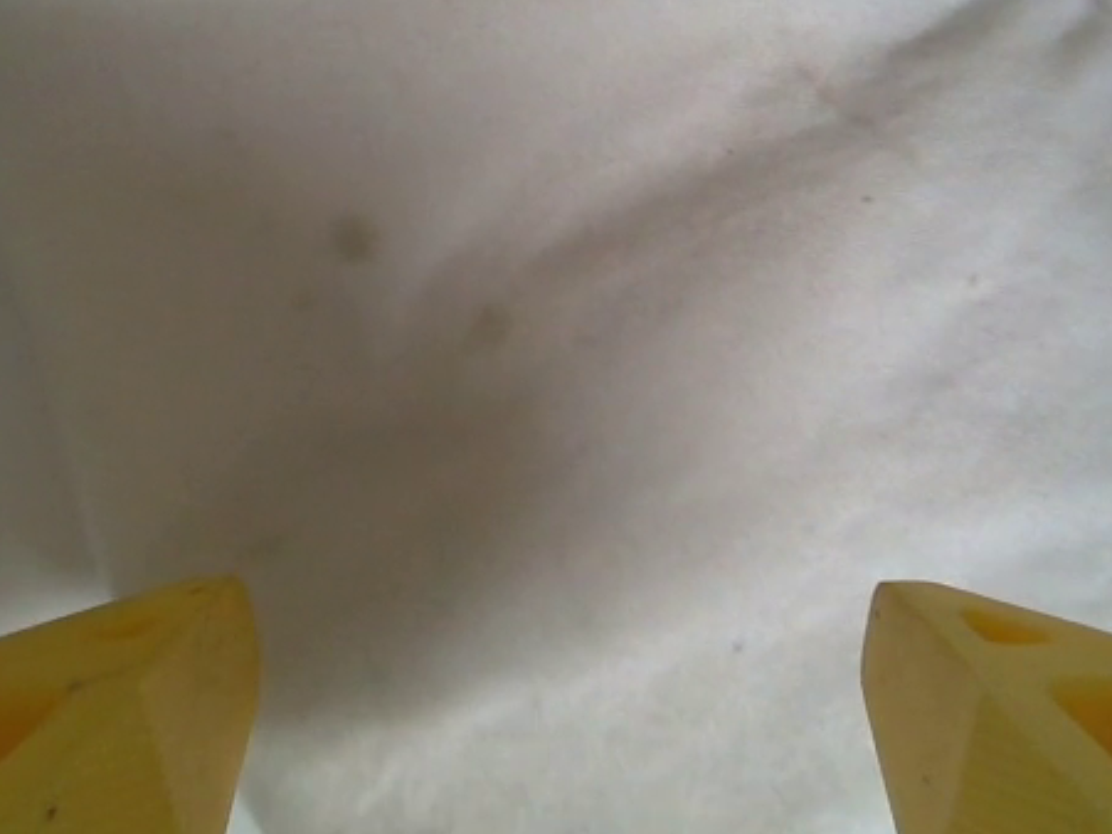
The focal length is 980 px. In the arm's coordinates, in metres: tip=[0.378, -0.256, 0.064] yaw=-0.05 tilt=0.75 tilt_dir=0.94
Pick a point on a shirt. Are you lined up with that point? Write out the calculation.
Shirt: at (553, 169)
Spot straight below the gripper: (432, 574)
Error right in the picture ≈ 0.018 m
Error up in the picture ≈ 0.056 m
Picture right, in the arm's axes = (cos(yaw), sin(yaw)) = (cos(-0.05), sin(-0.05)) = (0.999, -0.050)
Picture up, in the arm's axes = (-sin(yaw), cos(yaw)) = (0.050, 0.999)
Move = error right × picture right + error up × picture up = 0.018 × (0.999, -0.050) + 0.056 × (0.050, 0.999) = (0.021, 0.055) m
Goal = tip + move = (0.378, -0.256) + (0.021, 0.055) = (0.399, -0.201) m
Length of the move = √(0.021² + 0.055²) = 0.059 m
Lined up (within 0.02 m)? 0.059 ≥ 0.02, so no
